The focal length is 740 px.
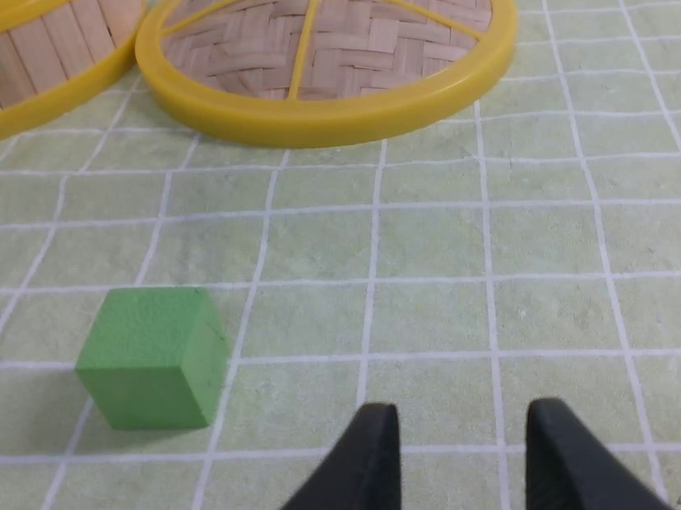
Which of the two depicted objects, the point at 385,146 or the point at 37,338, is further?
the point at 385,146

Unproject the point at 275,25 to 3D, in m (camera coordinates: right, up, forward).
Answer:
(-0.036, 0.129, 0.429)

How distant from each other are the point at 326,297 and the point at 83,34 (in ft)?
0.771

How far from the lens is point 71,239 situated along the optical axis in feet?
1.161

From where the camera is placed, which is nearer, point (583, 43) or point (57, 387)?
point (57, 387)

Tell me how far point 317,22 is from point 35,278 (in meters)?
0.202

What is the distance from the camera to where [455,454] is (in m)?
0.245

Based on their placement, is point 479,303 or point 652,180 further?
point 652,180

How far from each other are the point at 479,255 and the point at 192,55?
0.215 meters

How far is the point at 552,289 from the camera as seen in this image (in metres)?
0.294

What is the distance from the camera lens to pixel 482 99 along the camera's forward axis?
1.336 feet

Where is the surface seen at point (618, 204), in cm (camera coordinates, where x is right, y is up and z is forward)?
(12.6, 2.3, 32.7)

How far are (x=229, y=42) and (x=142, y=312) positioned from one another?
0.217 meters

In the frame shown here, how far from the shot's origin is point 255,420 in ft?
0.878

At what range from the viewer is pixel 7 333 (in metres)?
0.314

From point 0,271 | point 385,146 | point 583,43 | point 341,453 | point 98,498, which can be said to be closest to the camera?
point 341,453

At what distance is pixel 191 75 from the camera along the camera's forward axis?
42.0 centimetres

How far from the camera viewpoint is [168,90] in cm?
41.7

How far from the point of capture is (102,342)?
0.834ft

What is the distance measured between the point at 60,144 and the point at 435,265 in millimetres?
221

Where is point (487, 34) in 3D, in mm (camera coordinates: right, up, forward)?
(85, 128, 427)

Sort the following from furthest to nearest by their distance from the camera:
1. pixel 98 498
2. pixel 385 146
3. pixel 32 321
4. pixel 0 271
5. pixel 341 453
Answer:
pixel 385 146
pixel 0 271
pixel 32 321
pixel 98 498
pixel 341 453

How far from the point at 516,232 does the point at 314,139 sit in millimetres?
121
